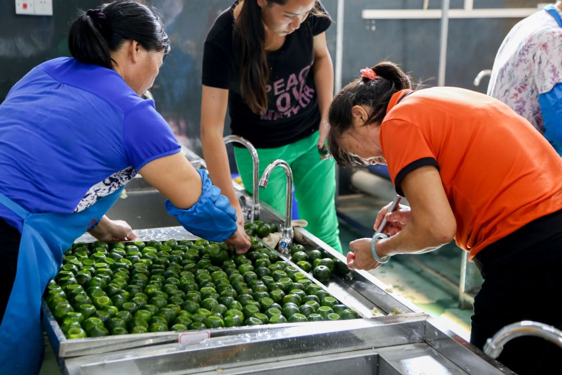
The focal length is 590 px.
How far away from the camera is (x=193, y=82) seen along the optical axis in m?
5.67

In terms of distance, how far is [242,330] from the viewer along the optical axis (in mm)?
1712

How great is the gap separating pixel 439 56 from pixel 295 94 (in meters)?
3.08

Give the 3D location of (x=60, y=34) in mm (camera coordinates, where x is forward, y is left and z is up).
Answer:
(4660, 1755, 1217)

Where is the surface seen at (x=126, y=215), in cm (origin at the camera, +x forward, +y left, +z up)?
(347, 91, -17)

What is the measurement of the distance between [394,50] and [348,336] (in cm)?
480

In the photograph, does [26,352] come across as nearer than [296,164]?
Yes

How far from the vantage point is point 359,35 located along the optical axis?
5953 mm

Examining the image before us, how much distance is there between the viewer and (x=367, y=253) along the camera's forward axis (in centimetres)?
205

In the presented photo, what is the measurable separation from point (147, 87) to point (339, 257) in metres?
1.00

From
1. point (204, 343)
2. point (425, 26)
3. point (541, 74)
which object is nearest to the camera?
point (204, 343)

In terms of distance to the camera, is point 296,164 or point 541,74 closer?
point 541,74

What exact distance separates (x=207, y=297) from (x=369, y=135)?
77 centimetres

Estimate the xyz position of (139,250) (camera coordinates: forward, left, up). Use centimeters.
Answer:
(249, 60, -27)

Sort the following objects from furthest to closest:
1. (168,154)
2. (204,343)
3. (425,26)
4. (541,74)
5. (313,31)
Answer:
(425,26) > (313,31) > (541,74) > (168,154) > (204,343)

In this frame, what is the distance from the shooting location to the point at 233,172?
594 centimetres

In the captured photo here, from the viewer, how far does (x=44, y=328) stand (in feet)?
6.26

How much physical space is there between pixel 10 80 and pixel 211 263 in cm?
313

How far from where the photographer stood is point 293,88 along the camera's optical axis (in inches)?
124

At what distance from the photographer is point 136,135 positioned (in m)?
1.87

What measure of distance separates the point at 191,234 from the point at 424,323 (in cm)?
127

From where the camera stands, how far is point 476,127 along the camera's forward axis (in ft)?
5.64

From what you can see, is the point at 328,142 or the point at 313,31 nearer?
the point at 328,142
